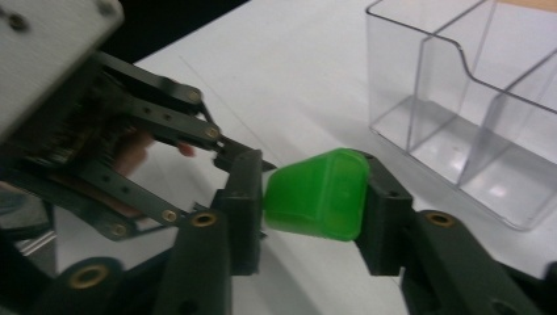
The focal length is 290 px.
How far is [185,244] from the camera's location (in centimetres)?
6.0

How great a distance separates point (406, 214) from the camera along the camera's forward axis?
0.074 meters

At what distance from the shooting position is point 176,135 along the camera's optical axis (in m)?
0.154

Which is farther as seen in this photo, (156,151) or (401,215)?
(156,151)

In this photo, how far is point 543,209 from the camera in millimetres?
169

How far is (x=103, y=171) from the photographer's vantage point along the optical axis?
128 millimetres

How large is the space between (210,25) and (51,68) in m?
0.399

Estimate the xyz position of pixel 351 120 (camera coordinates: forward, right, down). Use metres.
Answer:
(0.257, 0.067, -0.035)

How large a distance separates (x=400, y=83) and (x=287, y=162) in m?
0.107

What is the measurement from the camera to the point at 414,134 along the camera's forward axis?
21.3 centimetres

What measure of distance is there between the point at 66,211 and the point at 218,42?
0.284m

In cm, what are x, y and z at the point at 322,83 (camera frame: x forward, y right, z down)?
(30.0, 4.7, -7.9)

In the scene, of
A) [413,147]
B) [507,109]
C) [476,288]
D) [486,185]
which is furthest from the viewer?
[413,147]

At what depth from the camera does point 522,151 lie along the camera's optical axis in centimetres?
19.3

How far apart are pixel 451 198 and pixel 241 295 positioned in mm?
153

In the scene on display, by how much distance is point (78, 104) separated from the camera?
0.127m

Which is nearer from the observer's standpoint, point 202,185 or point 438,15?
point 438,15
